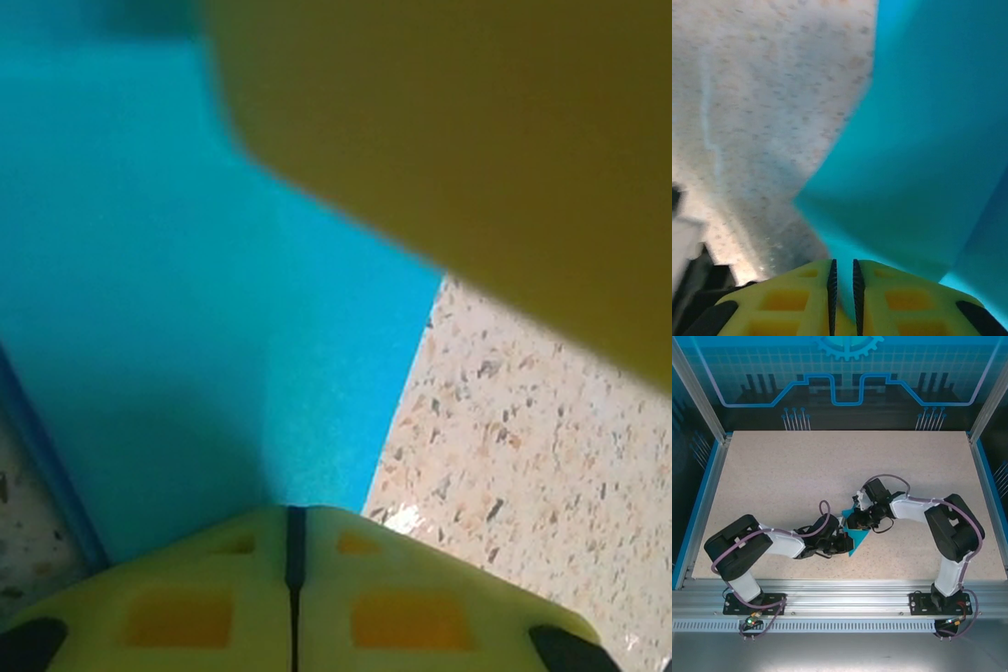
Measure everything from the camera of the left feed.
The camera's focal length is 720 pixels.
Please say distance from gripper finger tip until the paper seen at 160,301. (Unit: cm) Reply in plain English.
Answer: It's 4.0 centimeters.
